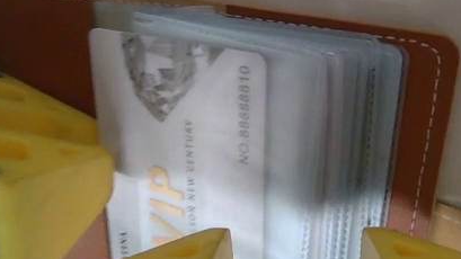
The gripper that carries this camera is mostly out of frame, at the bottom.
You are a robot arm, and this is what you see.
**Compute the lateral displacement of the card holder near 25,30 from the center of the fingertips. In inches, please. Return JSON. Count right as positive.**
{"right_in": -3.3}

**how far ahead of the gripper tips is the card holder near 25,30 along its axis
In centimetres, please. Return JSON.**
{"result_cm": 6.0}

